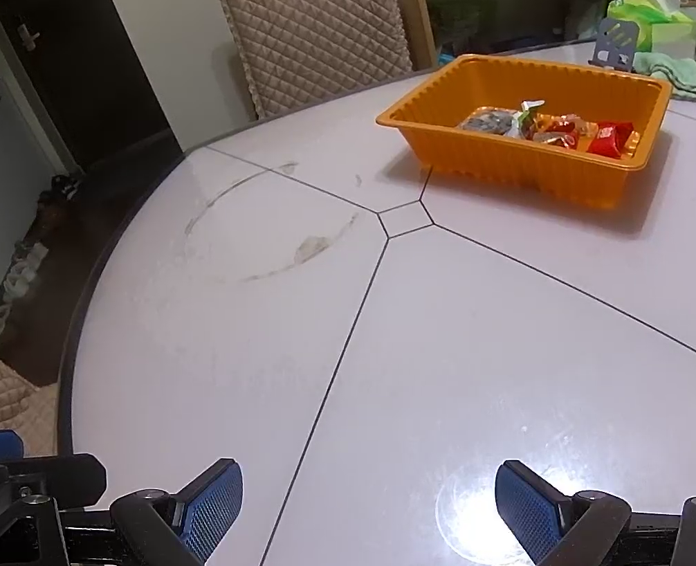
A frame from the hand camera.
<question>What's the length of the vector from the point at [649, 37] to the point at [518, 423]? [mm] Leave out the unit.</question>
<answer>667</answer>
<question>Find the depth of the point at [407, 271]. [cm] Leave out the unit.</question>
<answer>45</answer>
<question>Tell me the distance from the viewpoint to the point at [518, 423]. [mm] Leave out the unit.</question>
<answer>318</answer>
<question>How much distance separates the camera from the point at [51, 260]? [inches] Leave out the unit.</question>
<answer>93</answer>
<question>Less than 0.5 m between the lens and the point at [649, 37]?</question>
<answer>No</answer>
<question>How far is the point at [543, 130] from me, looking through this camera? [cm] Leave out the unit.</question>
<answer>57</answer>
